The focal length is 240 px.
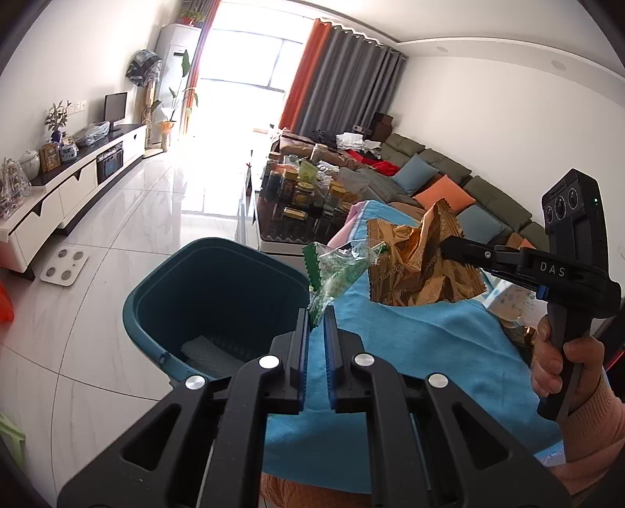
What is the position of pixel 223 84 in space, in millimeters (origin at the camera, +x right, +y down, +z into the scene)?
(-1375, -2557, 2793)

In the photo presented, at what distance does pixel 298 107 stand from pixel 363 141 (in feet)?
3.507

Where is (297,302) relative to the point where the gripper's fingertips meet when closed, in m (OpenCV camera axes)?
(-0.023, 0.033, 0.195)

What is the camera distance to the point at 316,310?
0.122 metres

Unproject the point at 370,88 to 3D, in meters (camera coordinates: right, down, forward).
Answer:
(0.875, -2.546, 3.020)

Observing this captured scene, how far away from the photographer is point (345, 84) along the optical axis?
2.930m

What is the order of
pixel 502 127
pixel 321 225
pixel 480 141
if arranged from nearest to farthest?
pixel 321 225 → pixel 502 127 → pixel 480 141

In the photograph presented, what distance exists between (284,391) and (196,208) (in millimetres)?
1756

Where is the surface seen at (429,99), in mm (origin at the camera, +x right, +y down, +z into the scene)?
(1524, -2035, 2453)

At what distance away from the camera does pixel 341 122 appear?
3.308 m

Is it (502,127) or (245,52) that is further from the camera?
(245,52)

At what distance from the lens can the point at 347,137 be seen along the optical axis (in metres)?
2.791

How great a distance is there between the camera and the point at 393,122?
3.157 metres

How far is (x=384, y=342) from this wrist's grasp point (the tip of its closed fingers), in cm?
9.0

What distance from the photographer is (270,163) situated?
1272mm

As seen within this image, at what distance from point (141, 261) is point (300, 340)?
49.87 inches

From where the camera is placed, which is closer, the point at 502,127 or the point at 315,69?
the point at 502,127

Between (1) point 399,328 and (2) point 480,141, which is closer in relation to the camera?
(1) point 399,328

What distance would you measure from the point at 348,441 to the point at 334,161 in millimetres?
2430

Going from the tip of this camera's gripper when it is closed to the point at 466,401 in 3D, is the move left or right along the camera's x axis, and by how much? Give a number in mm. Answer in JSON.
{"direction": "right", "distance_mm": 48}

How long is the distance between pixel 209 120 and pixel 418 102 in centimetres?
312.6

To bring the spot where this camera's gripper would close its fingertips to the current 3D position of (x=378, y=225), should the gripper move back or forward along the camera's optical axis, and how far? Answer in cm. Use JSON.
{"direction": "forward", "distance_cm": 8.0}

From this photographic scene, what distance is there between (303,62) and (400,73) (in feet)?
5.275

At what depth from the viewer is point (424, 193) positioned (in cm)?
196.9

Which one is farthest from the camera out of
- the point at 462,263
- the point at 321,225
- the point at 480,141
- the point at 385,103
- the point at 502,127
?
the point at 385,103

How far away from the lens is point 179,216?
4.684ft

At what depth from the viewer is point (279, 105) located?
3127 mm
